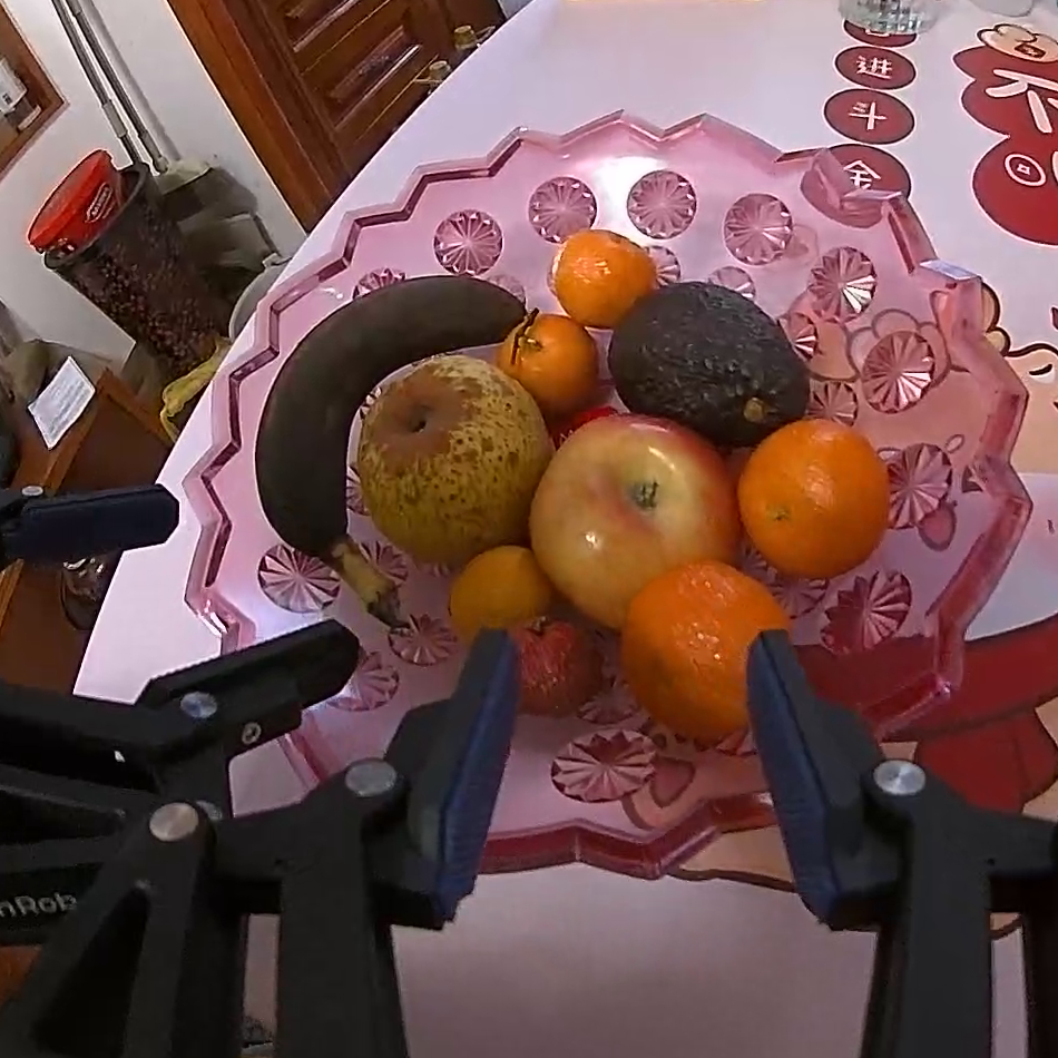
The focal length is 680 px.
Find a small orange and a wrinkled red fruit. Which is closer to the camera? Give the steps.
Small orange: at (601, 274), depth ≈ 24.6 cm
Wrinkled red fruit: at (558, 656), depth ≈ 18.9 cm
Depths: 18.9 < 24.6
Closer to the camera: wrinkled red fruit
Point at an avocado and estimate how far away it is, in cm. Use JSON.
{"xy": [699, 360], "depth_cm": 20.7}
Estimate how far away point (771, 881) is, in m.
0.186
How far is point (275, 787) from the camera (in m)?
0.220
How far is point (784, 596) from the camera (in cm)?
20.5
